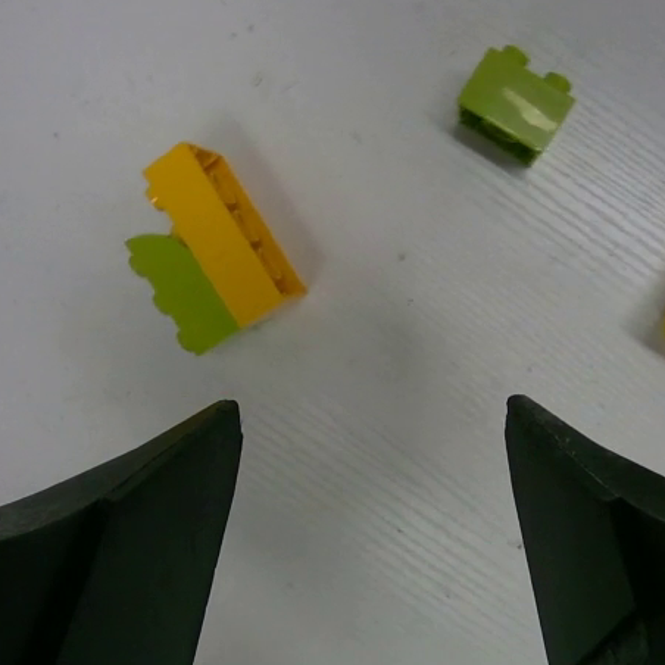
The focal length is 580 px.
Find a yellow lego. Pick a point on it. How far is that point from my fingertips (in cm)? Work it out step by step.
Where the fingertips would meet: at (372, 412), depth ~ 14.9 cm
Yellow lego: at (191, 184), depth ~ 19.4 cm
Forward = object depth - fingertip depth = 19.4 - 14.9 = 4.5 cm
Right of the fingertips ~ -6.2 cm
Down from the fingertips ~ -7.0 cm
Total distance = sqrt(forward**2 + right**2 + down**2) = sqrt(4.5**2 + (-6.2)**2 + (-7.0)**2) = 10.4 cm
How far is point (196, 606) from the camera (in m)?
0.117
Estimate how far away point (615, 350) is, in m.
0.215
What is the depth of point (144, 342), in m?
0.239
